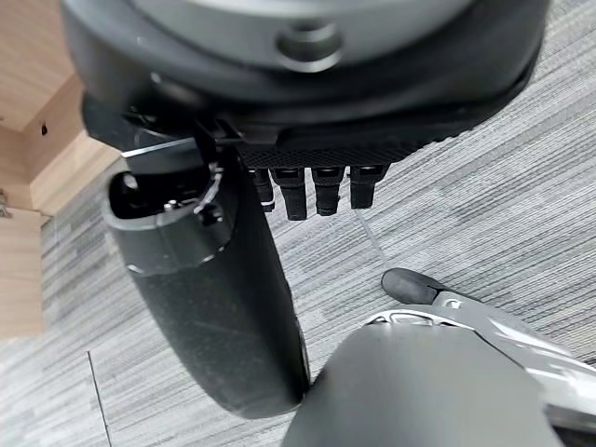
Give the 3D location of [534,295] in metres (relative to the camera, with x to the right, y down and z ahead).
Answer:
(0.430, 0.115, 0.514)

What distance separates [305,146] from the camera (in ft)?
0.22

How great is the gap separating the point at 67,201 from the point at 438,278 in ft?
4.06

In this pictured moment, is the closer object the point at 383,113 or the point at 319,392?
the point at 383,113

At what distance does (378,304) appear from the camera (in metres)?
0.61

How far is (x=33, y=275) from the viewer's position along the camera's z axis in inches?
37.61

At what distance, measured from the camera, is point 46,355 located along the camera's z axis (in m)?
1.12

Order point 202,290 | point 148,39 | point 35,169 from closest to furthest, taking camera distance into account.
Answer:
point 148,39 < point 202,290 < point 35,169

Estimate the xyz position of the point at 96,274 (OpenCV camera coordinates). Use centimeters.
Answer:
(-71.6, 15.1, 102.3)

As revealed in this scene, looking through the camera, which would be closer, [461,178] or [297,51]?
[297,51]

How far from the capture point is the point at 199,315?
0.220ft

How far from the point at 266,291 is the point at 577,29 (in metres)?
0.80

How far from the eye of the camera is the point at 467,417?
0.270 feet

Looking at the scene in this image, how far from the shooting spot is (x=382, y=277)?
615mm

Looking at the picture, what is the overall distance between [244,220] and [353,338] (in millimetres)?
78

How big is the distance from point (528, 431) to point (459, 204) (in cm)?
56.3

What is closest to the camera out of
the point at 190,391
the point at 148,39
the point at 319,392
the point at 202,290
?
the point at 148,39

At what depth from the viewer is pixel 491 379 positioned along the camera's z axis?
0.10 meters

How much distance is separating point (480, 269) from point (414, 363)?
55.1cm

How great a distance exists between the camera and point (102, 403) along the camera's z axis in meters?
0.96

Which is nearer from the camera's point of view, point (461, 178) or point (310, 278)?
point (461, 178)

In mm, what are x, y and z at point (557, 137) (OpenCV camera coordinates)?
(479, -173, 519)

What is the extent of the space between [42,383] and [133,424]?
21.71 inches
